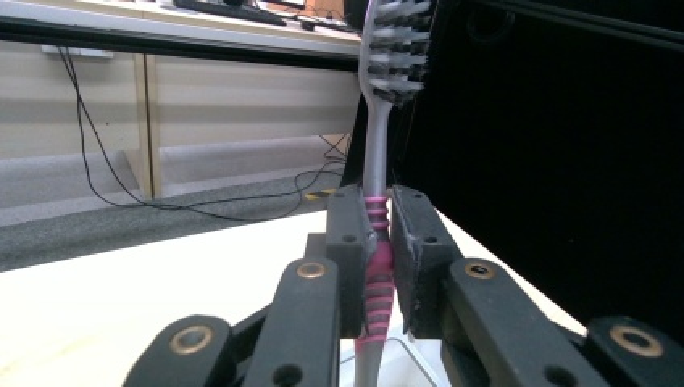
distance camera the toothbrush at x=379, y=153
[A] 10.3 cm
[B] 6.2 cm
[A] 10.3 cm
Please compute the straight-line distance between the spot at x=426, y=110 and the toothbrush at x=379, y=153.
[A] 144.8 cm
[B] 204.3 cm
[C] 288.2 cm
[D] 102.6 cm
[A] 144.8 cm
How far back from the lens is the spot at x=91, y=289?
[A] 61.5 cm
[B] 34.3 cm
[B] 34.3 cm
Work out whether the spot at x=95, y=133 or the spot at x=233, y=315 is the more distant one.
[A] the spot at x=233, y=315
[B] the spot at x=95, y=133
[B] the spot at x=95, y=133
distance camera the spot at x=357, y=150
[A] 164.1 cm
[B] 106.3 cm
[A] 164.1 cm
For this image, determine the depth of the spot at x=118, y=303.
[A] 3.9 cm
[B] 8.0 cm
[C] 16.4 cm
[D] 33.6 cm
[D] 33.6 cm
